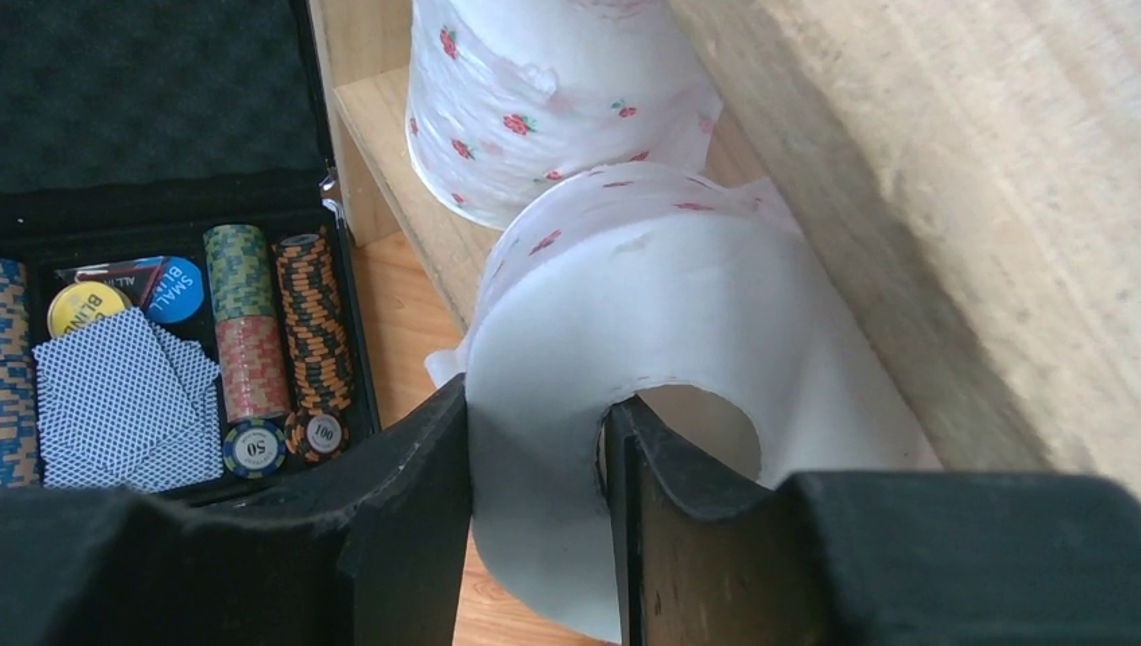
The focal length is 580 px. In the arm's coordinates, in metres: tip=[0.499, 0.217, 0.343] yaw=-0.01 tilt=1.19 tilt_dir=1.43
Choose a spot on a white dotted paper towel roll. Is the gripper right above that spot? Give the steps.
White dotted paper towel roll: at (655, 285)
Going straight down, the gripper lands at: (541, 389)
Offset right in the picture: about 0.011 m
Offset up in the picture: about 0.013 m
Picture right, in the arm's axes = (cos(yaw), sin(yaw)) = (cos(-0.01), sin(-0.01)) = (1.000, -0.010)
Picture up, in the arm's axes = (-sin(yaw), cos(yaw)) = (0.010, 1.000)
Move = offset right * picture right + offset up * picture up = 0.011 * (1.000, -0.010) + 0.013 * (0.010, 1.000) = (0.011, 0.013) m
New position = tip + move = (0.499, 0.217) + (0.011, 0.013) = (0.510, 0.230) m
Distance to move = sqrt(0.011^2 + 0.013^2) = 0.017 m
Lined up (within 0.02 m)? 0.017 < 0.02, so yes
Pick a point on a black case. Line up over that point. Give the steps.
Black case: at (164, 120)
Going straight down, the gripper lands at: (541, 389)
Offset right in the picture: about -0.194 m
Offset up in the picture: about 0.205 m
Picture right, in the arm's axes = (cos(yaw), sin(yaw)) = (cos(-0.01), sin(-0.01)) = (1.000, -0.010)
Picture up, in the arm's axes = (-sin(yaw), cos(yaw)) = (0.010, 1.000)
Move = offset right * picture right + offset up * picture up = -0.194 * (1.000, -0.010) + 0.205 * (0.010, 1.000) = (-0.192, 0.207) m
New position = tip + move = (0.499, 0.217) + (-0.192, 0.207) = (0.307, 0.424) m
Distance to move = sqrt((-0.192)^2 + 0.207^2) = 0.282 m
Already lined up (within 0.02 m)? 0.282 >= 0.02, so no
